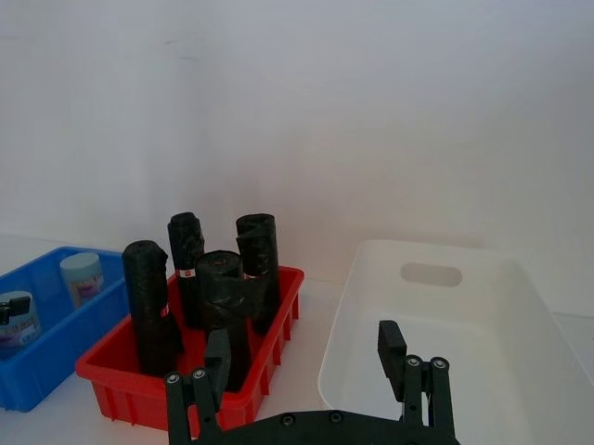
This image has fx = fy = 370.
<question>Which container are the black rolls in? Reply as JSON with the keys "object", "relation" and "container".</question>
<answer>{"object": "black rolls", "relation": "in", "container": "red bin"}</answer>
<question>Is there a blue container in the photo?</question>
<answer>Yes, there is a blue container at the left side.</answer>
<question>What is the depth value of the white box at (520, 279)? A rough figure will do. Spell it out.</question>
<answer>four hundred eleven millimetres</answer>
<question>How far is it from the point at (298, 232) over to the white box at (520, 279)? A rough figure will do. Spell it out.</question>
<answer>three hundred sixteen millimetres</answer>
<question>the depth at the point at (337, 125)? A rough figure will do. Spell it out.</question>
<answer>five hundred seventeen millimetres</answer>
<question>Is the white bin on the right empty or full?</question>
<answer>It looks empty.</answer>
